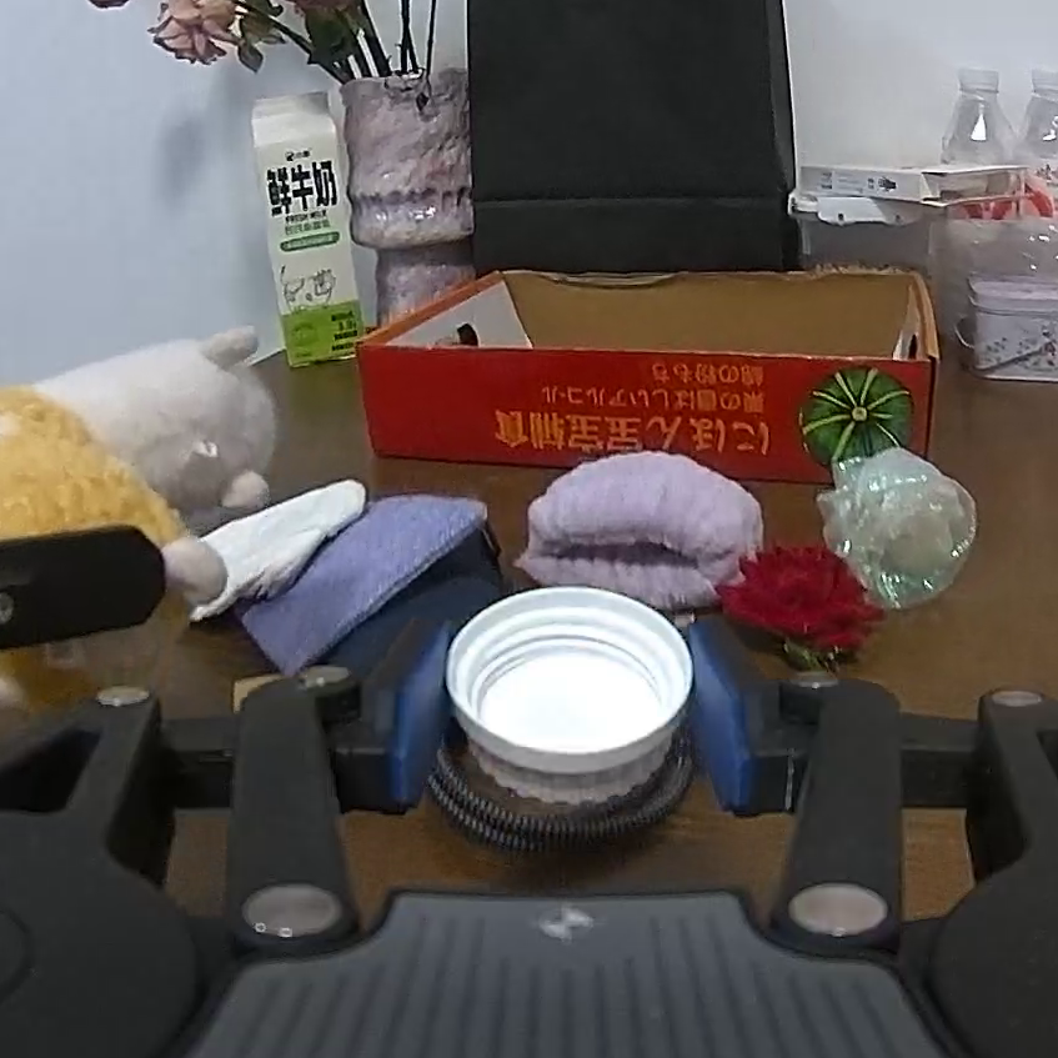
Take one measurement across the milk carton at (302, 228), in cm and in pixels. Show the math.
Real size ≈ 6.9 cm
Endpoints: (266, 234), (346, 223)
Size in the image = √((346 − 266)² + (234 − 223)²) = 81 px
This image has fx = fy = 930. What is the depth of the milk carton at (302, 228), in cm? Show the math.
Depth = focal length × real size / size in the image = 930 × 6.9 / 81 = 79.2 cm
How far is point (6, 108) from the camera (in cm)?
105.0
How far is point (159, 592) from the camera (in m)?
0.16
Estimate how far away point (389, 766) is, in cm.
9.1
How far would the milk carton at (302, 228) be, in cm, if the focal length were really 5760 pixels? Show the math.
Depth = focal length × real size / size in the image = 5760 × 6.9 / 81 = 490.7 cm
